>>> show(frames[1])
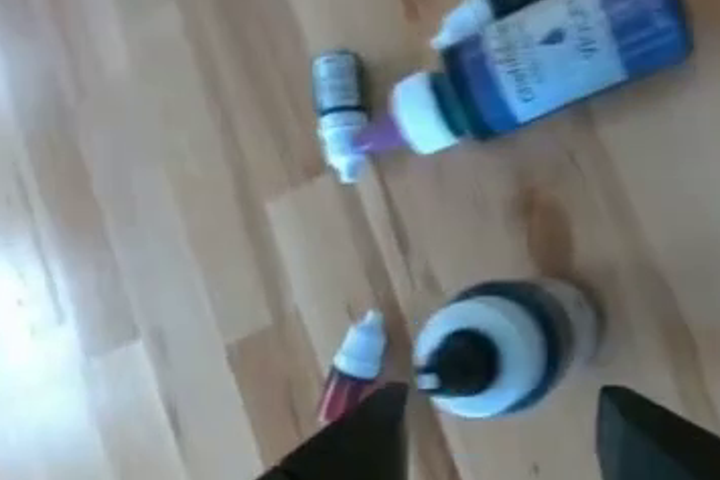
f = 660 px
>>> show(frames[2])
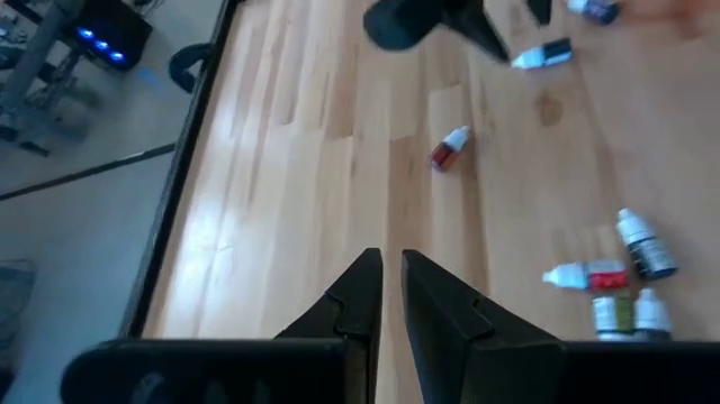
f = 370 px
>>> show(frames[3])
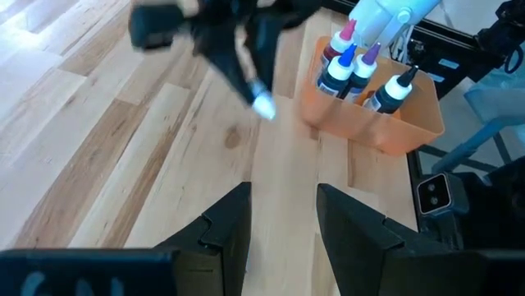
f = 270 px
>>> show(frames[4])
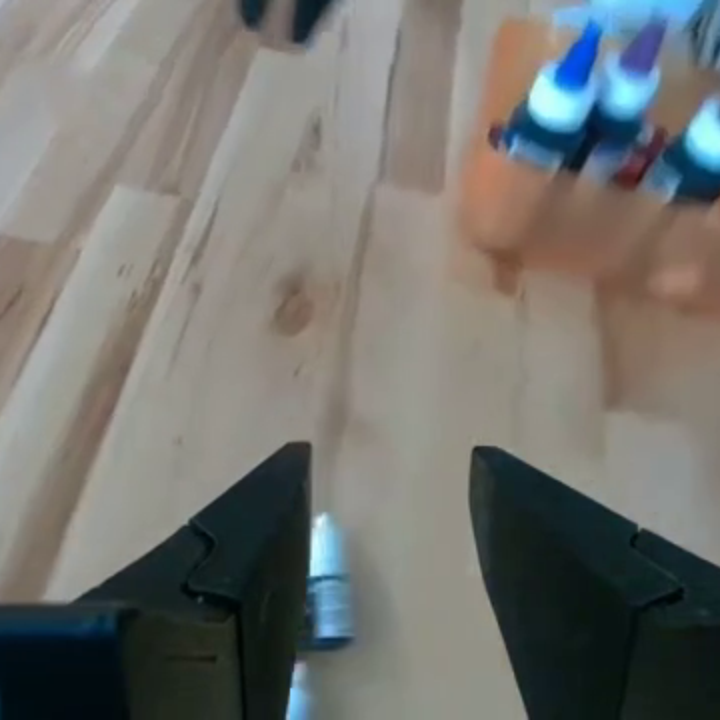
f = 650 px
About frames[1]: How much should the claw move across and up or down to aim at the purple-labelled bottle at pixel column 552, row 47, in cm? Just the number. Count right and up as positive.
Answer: [1.9, 6.1]
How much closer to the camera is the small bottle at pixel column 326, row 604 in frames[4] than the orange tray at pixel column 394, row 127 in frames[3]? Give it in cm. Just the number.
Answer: 10.7
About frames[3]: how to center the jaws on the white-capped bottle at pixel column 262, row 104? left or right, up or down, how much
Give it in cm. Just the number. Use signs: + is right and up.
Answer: [-1.2, 0.9]
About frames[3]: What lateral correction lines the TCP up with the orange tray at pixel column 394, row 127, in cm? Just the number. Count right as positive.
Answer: 15.4
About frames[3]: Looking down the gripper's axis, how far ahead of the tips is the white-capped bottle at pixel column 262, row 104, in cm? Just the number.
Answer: 16.0
